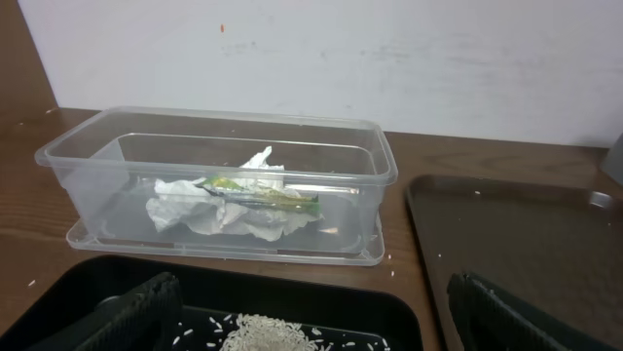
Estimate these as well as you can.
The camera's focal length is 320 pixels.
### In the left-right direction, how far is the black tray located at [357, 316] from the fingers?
right by 1.4 inches

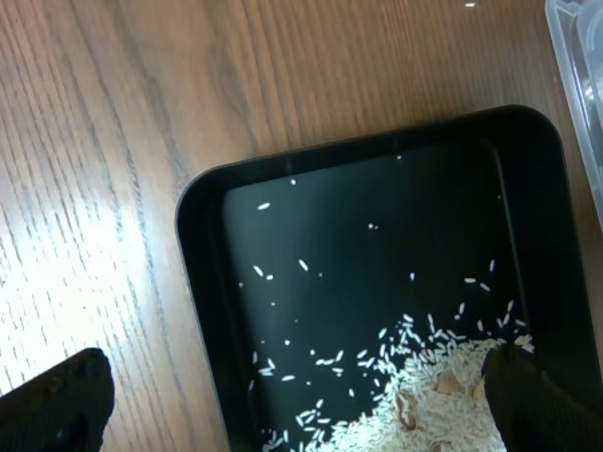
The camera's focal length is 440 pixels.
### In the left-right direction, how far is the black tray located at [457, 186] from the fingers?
right by 3.6 inches

